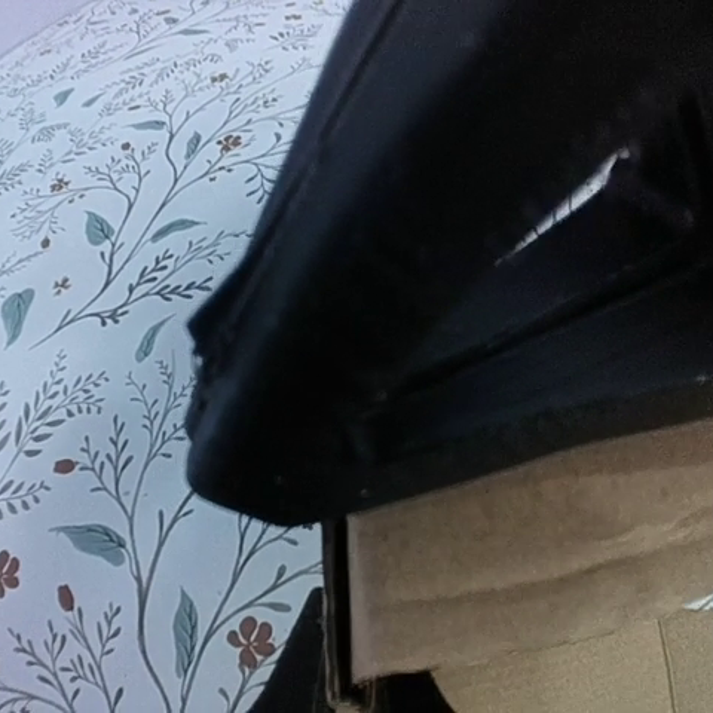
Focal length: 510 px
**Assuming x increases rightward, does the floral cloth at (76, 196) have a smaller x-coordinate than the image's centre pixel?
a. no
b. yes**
b

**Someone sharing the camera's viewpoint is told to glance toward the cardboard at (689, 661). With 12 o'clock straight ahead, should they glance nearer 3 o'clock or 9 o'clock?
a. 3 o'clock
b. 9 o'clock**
a

